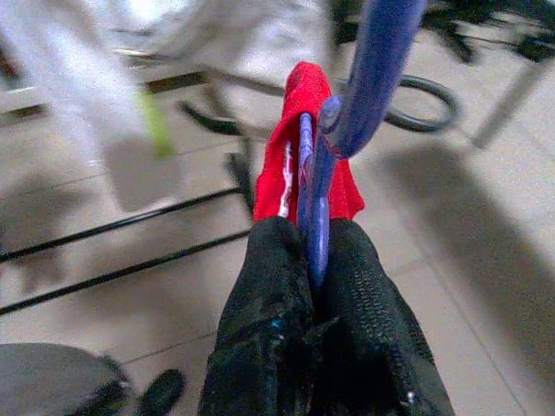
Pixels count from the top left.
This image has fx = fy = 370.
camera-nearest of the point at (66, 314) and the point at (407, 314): the point at (407, 314)
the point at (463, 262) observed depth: 94.0 cm
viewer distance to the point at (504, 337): 84.1 cm
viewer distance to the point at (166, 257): 93.8 cm
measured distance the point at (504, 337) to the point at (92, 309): 97.0 cm
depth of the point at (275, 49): 52.6 cm
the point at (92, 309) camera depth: 87.4 cm
